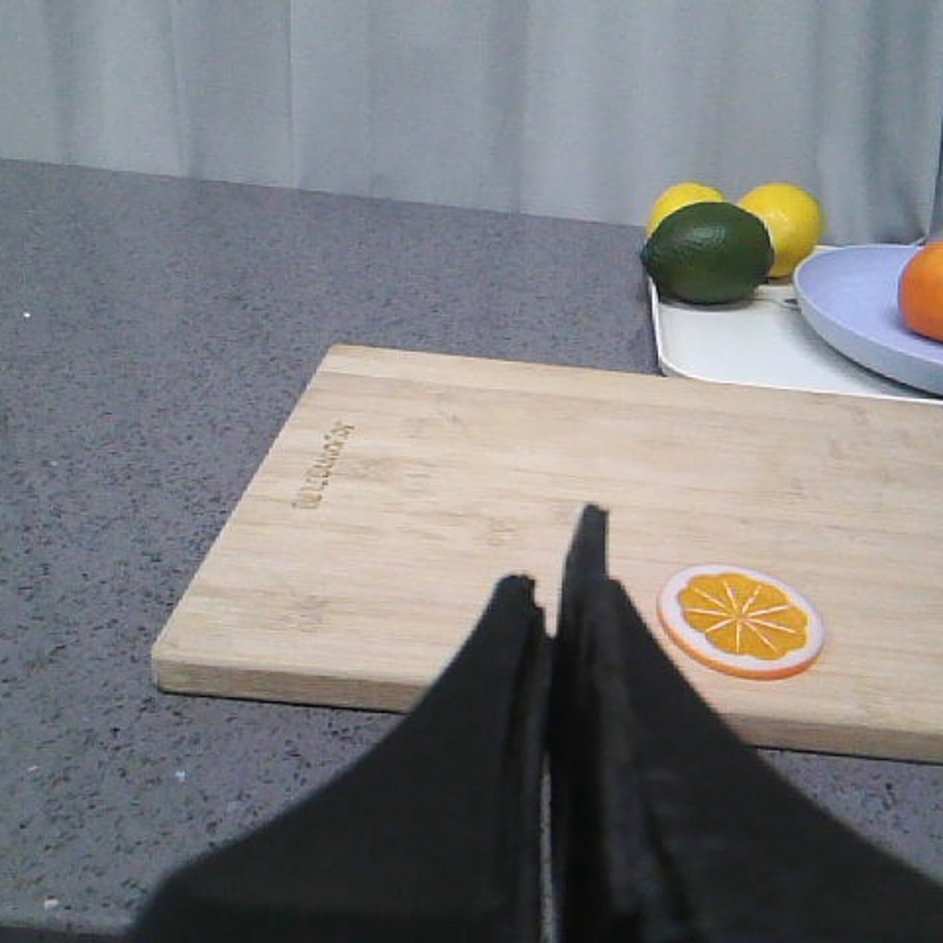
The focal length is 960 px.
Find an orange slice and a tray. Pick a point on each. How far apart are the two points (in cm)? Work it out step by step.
Orange slice: pixel (731, 617), depth ≈ 34.3 cm
Tray: pixel (753, 344), depth ≈ 61.1 cm
Difference across the image ≈ 13.4 cm
Depth difference = 61.1 − 34.3 = 26.8 cm
Straight-line distance = √(difference across the image² + depth difference²) = √(13.4² + 26.8²) = 30.0 cm
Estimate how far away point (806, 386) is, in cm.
56.3
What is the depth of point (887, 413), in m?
0.507
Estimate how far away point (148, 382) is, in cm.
49.6
